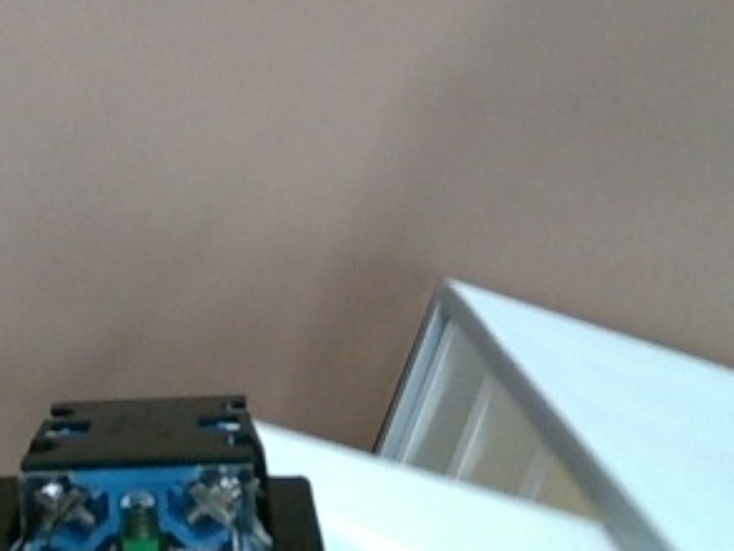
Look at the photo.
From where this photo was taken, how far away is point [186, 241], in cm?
47.7 centimetres
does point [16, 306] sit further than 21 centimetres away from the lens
yes
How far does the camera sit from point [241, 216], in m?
0.477 metres
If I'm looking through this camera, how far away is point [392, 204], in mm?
488 millimetres
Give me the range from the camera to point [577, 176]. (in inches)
19.6 inches
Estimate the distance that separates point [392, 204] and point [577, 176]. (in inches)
3.6 inches
